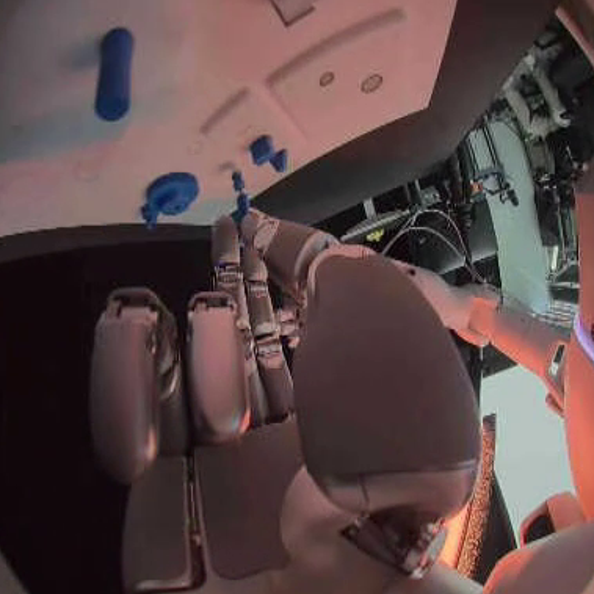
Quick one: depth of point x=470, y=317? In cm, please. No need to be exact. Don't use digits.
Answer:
Thirty-nine centimetres
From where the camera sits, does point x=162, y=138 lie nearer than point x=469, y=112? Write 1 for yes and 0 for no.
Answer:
1
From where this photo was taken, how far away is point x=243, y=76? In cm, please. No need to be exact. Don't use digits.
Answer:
Twelve centimetres
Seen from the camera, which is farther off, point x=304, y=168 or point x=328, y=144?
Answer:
Point x=304, y=168
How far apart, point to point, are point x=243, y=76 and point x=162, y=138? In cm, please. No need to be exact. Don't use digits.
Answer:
Eight centimetres
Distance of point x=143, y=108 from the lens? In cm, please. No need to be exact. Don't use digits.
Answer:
Eleven centimetres
